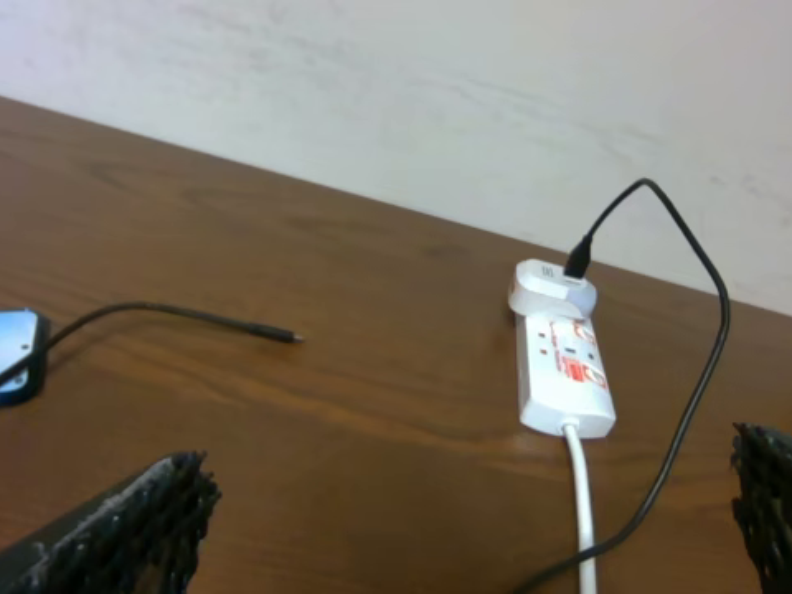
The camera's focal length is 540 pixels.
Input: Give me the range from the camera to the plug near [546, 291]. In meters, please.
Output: I'd estimate 0.432 metres.
